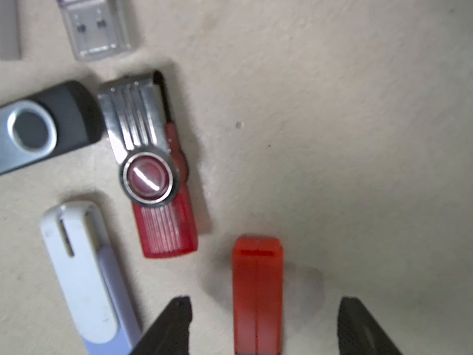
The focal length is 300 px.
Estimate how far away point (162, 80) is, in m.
0.094
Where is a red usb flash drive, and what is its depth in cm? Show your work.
Location: (256, 254)
Edge pixels: (233, 315), (282, 315)
Span in pixels = 282 − 233 = 49 px
Real span ≈ 1.7 cm
Distance = focal length × real span / span in pixels = 300 × 1.7 / 49 = 10.4 cm
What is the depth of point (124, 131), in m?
0.091
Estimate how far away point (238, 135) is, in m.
0.099
